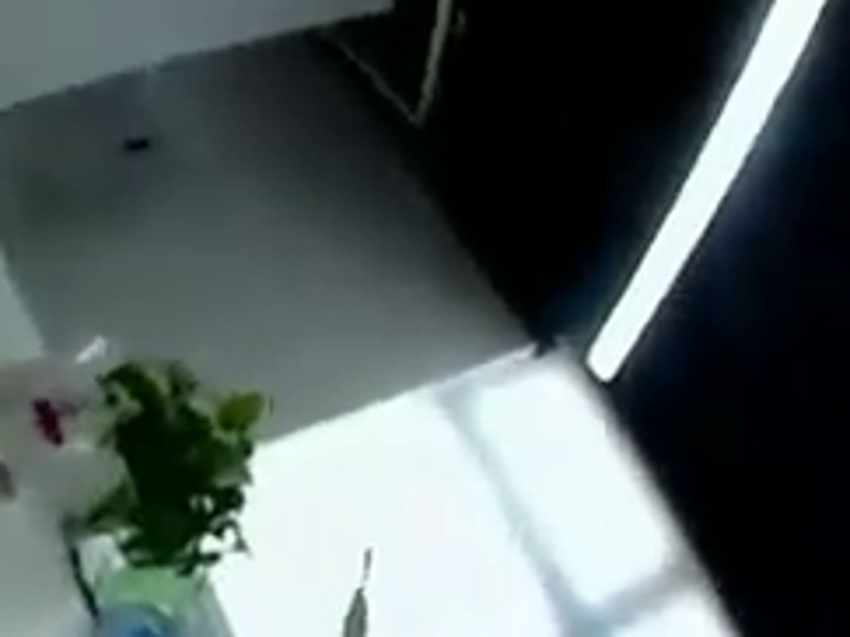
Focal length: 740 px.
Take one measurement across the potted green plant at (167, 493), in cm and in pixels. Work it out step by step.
Real size ≈ 35.4 cm
Opposite edges: (154, 567), (189, 370)
Size in the image = sqrt((189 - 154)^2 + (567 - 370)^2) = 200 px
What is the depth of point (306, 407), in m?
2.846
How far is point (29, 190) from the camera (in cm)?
317.5
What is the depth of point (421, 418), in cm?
288.7
